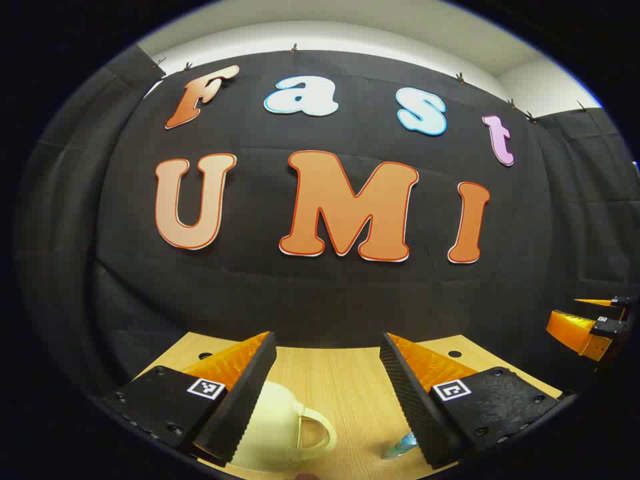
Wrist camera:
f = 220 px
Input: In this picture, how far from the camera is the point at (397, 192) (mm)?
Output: roughly 631 mm
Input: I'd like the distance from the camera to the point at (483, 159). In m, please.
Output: roughly 0.635 m
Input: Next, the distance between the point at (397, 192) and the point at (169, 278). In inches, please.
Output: roughly 34.7 in
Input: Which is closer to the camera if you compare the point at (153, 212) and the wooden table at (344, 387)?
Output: the wooden table at (344, 387)
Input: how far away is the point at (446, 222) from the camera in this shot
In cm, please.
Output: roughly 65.1 cm
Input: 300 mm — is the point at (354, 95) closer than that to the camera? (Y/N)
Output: N
